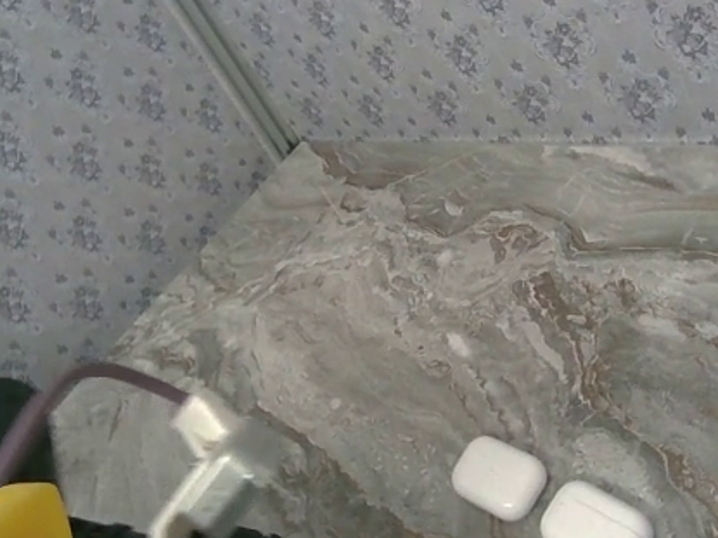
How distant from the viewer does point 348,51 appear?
792mm

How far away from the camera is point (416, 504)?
0.467 m

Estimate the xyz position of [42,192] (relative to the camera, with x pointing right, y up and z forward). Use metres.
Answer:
(-0.367, 0.089, 0.796)

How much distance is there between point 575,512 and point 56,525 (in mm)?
353

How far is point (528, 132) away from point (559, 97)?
0.065m

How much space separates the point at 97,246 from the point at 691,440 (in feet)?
2.305

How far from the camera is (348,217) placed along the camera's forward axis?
768mm

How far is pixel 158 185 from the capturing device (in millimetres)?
898

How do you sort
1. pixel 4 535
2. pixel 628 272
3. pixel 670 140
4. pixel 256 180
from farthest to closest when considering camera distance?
pixel 256 180 → pixel 670 140 → pixel 628 272 → pixel 4 535

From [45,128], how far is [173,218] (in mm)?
196

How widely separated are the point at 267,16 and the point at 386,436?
0.558m

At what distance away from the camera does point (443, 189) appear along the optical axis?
716 mm

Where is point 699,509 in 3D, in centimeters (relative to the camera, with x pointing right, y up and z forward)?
(19.4, -13.7, 37.6)

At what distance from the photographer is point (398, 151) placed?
0.817 m

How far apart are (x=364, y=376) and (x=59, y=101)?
1.658 feet

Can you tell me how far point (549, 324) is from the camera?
52.1 centimetres

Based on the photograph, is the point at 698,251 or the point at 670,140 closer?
the point at 698,251

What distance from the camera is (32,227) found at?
794 mm

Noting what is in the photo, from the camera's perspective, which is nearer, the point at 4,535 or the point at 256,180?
the point at 4,535

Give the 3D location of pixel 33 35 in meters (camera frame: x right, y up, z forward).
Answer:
(-0.365, 0.263, 0.766)

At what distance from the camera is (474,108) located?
74.1 centimetres

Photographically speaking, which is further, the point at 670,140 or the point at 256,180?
the point at 256,180

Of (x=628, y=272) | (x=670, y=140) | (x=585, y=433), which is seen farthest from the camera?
(x=670, y=140)
